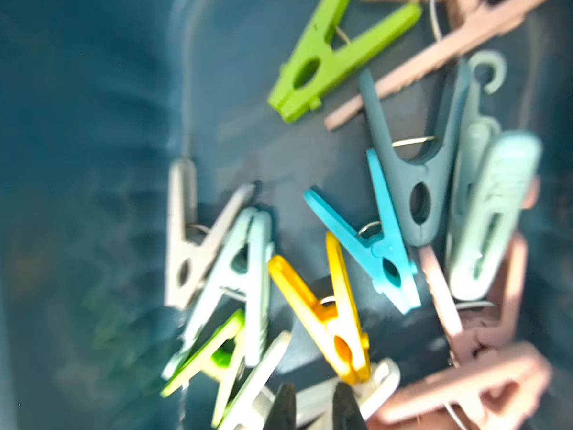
**Question:** After a horizontal flip (left swapped with right), which half of the image would the blue clothespin @ [379, 253] be in, left or right?
1. right
2. left
**Answer:** 2.

**Question:** A graduated filter darkens the photo progressively toward its bottom edge. Which of the green clothespin @ [319, 67] or the blue clothespin @ [379, 253] gets darkened more?
1. the green clothespin
2. the blue clothespin
**Answer:** 2.

**Question:** If this photo were rotated 180 degrees, would the blue clothespin @ [379, 253] end up left of centre?
1. yes
2. no
**Answer:** 1.

